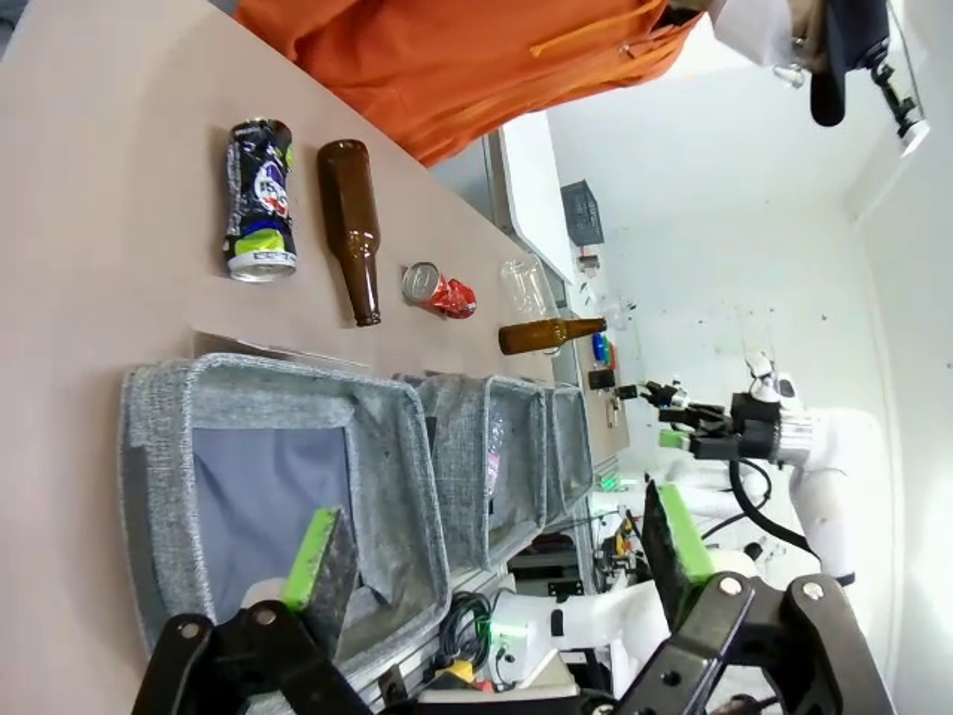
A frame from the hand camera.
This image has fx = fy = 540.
Q1. Is the brown bottle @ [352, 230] less than 4 in wide?
A) No
B) Yes
A1. B

Q2. Which horizontal direction in the frame leads the black can @ [259, 245] to the crushed red can @ [428, 289]?
A) right
B) left
A2. A

Q3. If the brown bottle @ [352, 230] had to go to where the crushed red can @ [428, 289] is, what would the move be in the camera's left/right, up/down and forward/back directions?
A) 2.5 in left, 1.6 in down and 5.9 in forward
B) 2.5 in right, 1.6 in up and 5.9 in forward
C) 2.5 in left, 1.6 in up and 5.9 in forward
D) 2.5 in right, 1.6 in down and 5.9 in forward
A3. D

Q4. Is the black can @ [259, 245] farther from the camera than the crushed red can @ [428, 289]? Choose farther if so, closer if not.
A) closer
B) farther
A4. A

